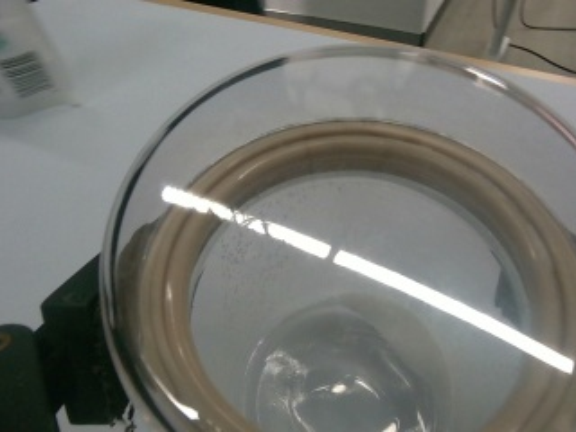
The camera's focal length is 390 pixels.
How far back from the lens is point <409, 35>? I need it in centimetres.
The depth is 155.7 cm.

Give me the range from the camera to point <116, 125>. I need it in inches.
Maybe 11.5 in.

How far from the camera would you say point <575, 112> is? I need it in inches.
Somewhere near 10.2 in.

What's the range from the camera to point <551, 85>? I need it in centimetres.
It's about 28.1 cm away.

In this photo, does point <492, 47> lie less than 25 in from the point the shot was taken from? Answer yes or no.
No.

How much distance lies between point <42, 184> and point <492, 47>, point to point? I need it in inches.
About 65.2 in.

